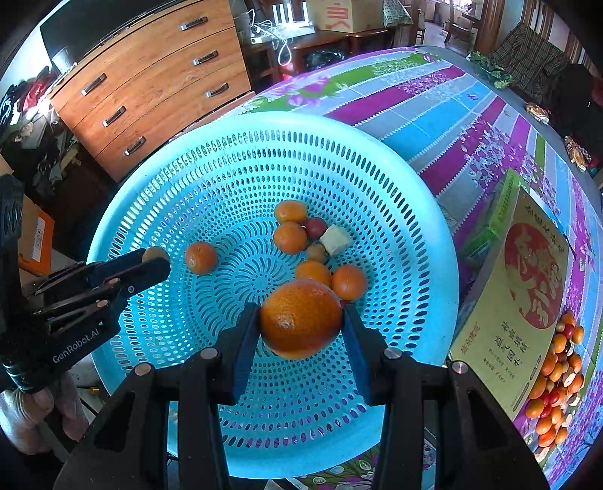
Work out how far point column 160, row 278 is from the camera's viewpoint. A rough figure will do.
approximately 14 cm
From where the camera sits, does point column 116, row 237 lie nearer than point column 184, row 257?
yes
Point column 440, row 348 — depth? A rough figure will do.
approximately 13 cm
Estimate, in the real 3D scene, the distance from point column 323, row 148 to point column 116, row 237. A rough figure will do.
approximately 25 cm
What is the range offset of point column 453, row 137 behind point column 323, row 148? A rough figure will do.
approximately 11 cm
Point column 184, row 257 from point column 160, row 278, distance? A rough figure will do.
approximately 15 cm
In this photo, does point column 205, row 102 lie less than 140 cm from the point the shot was taken from?
yes
